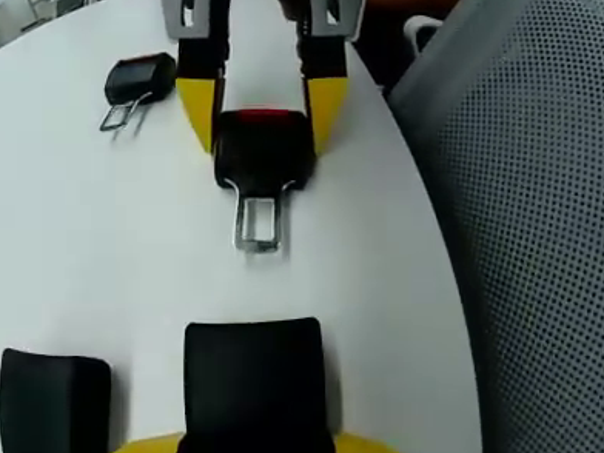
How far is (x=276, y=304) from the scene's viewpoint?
144 mm

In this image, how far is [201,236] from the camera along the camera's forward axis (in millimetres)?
159

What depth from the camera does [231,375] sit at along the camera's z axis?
0.101 m

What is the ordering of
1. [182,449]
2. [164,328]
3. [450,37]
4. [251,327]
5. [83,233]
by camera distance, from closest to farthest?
[182,449], [251,327], [164,328], [83,233], [450,37]

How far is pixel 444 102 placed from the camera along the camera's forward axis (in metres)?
0.202

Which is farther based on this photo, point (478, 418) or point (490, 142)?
point (490, 142)

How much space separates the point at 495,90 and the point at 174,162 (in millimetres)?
203

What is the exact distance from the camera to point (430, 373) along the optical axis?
0.435 ft

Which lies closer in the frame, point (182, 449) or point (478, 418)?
point (182, 449)

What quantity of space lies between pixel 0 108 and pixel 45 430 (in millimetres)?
361

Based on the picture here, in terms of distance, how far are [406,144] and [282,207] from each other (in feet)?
0.325

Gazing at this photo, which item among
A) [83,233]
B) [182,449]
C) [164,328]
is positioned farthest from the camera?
[83,233]

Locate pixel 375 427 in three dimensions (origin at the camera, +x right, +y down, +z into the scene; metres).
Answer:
(0.035, 0.084, 0.119)

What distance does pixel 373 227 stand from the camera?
0.170 metres

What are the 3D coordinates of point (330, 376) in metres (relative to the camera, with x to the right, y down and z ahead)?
(0.014, 0.064, 0.129)

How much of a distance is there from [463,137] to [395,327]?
0.133m

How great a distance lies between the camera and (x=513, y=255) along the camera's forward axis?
0.155m

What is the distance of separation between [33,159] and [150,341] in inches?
7.33

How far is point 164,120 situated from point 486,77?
21.5 centimetres

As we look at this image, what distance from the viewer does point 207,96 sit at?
0.157 meters

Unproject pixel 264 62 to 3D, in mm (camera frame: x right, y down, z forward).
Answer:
(-27, -140, 250)

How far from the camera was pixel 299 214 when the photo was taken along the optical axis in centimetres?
17.0

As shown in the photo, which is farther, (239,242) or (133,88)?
(133,88)
